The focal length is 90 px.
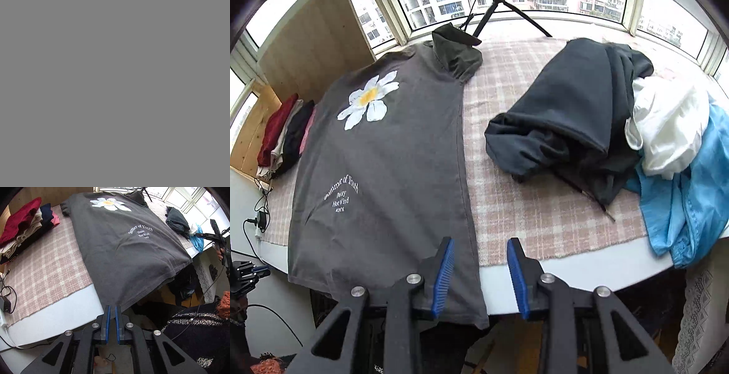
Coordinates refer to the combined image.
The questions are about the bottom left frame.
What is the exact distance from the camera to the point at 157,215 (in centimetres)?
37.8

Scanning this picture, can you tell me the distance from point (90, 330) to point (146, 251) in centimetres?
27.3

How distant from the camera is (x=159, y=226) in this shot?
0.33m

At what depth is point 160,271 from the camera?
24.4 centimetres

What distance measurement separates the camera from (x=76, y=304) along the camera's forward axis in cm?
18.9

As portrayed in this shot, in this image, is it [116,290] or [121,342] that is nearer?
[121,342]

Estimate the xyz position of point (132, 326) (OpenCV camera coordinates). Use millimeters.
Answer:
(17, 39, 72)

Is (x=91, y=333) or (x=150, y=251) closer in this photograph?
(x=91, y=333)

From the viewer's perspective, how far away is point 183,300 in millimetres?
762

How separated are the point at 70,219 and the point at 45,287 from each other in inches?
10.66

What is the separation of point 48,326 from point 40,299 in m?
0.07

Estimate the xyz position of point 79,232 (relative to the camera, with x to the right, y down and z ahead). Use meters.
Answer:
(-0.108, -0.163, 0.233)

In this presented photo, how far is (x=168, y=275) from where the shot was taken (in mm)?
247

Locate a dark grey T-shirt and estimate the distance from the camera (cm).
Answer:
(118,247), 24.2 cm

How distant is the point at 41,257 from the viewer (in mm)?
197

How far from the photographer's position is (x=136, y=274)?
0.23 m

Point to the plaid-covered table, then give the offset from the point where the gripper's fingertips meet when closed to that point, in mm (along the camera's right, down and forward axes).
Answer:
(43, 267), offset (-203, -82, 61)

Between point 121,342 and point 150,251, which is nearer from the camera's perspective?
point 121,342

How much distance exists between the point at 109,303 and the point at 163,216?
65.5 cm
